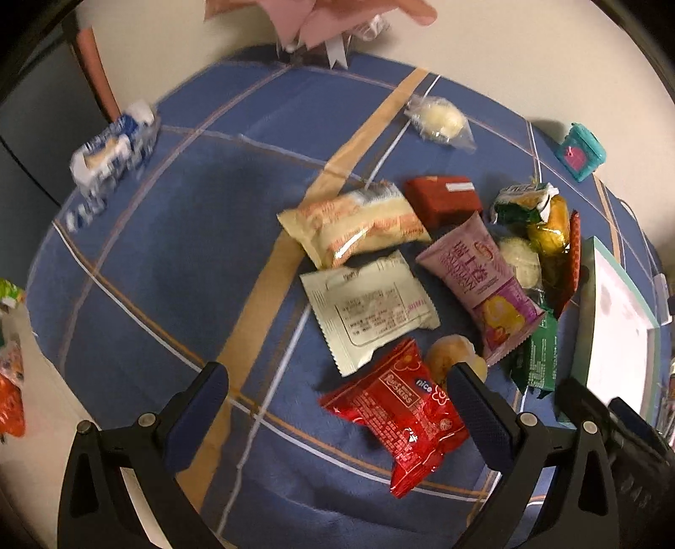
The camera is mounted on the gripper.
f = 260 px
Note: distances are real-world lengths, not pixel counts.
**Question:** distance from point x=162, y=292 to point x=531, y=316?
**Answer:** Looks like 291mm.

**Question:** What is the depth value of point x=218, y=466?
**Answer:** I'd say 141mm.

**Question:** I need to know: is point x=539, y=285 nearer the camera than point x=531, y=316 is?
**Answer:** No

